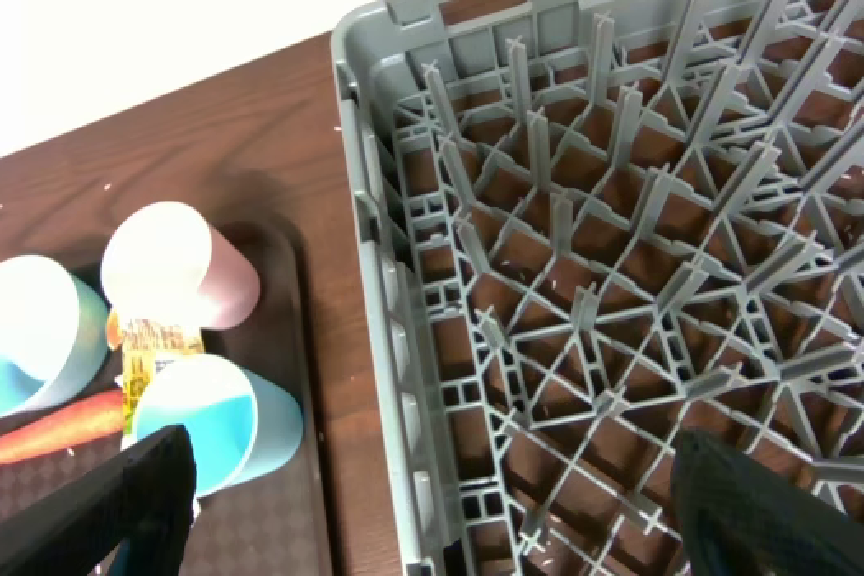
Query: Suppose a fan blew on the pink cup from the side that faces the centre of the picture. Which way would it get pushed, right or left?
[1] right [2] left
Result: 2
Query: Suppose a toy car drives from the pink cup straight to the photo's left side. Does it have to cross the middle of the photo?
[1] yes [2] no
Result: 2
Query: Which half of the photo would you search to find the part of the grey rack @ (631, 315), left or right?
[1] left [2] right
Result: 2
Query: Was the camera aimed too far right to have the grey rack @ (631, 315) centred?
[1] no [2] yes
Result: 1
